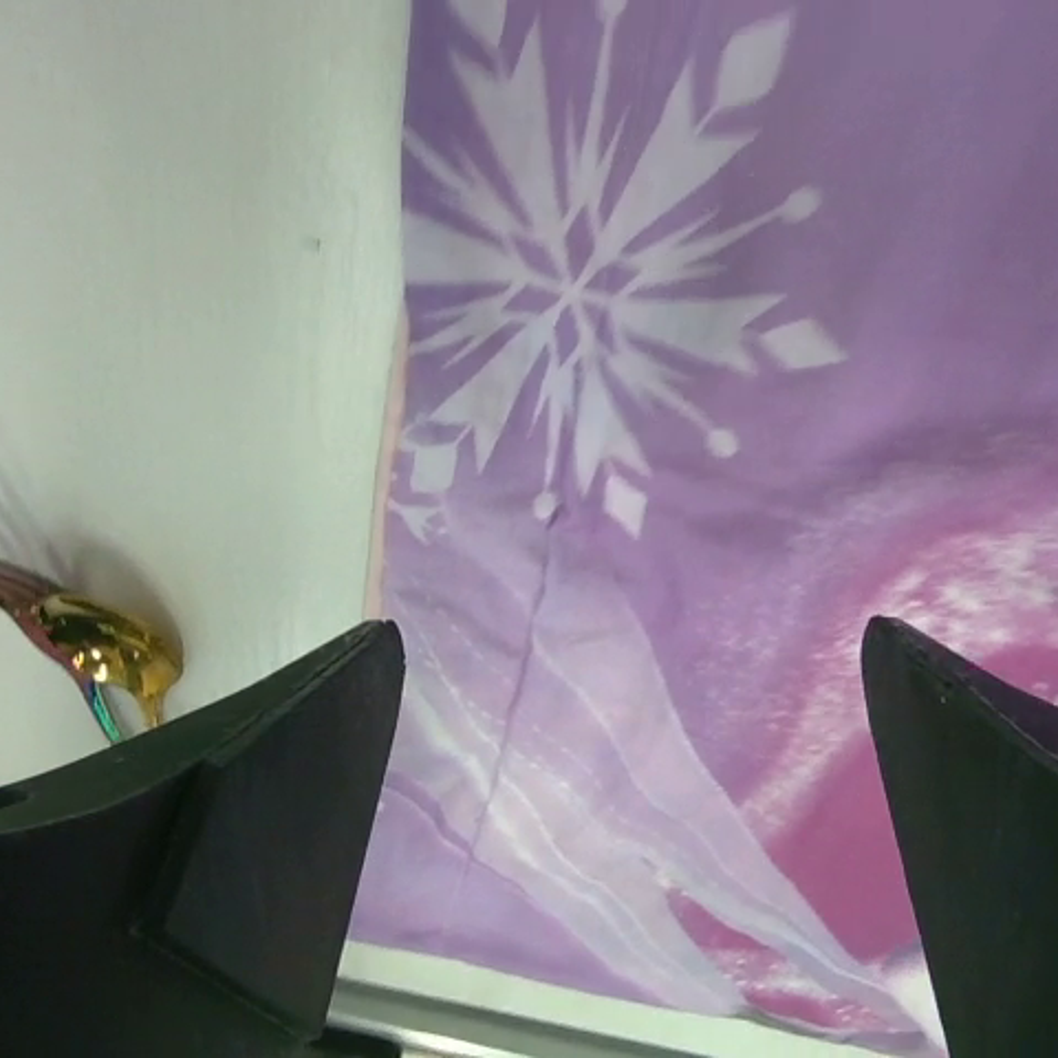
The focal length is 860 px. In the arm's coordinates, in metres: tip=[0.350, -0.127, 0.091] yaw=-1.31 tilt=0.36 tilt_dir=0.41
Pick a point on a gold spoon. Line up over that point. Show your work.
Gold spoon: pixel (100, 644)
Spot straight below the gripper: (648, 459)
Gap right in the image ≈ -0.160 m
Gap up in the image ≈ -0.061 m
Image right, in the arm's axes = (cos(yaw), sin(yaw)) = (cos(-1.31), sin(-1.31)) = (0.258, -0.966)
Image up, in the arm's axes = (-sin(yaw), cos(yaw)) = (0.966, 0.258)
Move = gap right * image right + gap up * image up = -0.160 * (0.258, -0.966) + (-0.061) * (0.966, 0.258) = (-0.100, 0.139) m
Goal = tip + move = (0.350, -0.127) + (-0.100, 0.139) = (0.250, 0.012) m
Distance to move = sqrt((-0.100)^2 + 0.139^2) = 0.171 m
Lined up already (within 0.02 m)? 0.171 >= 0.02, so no
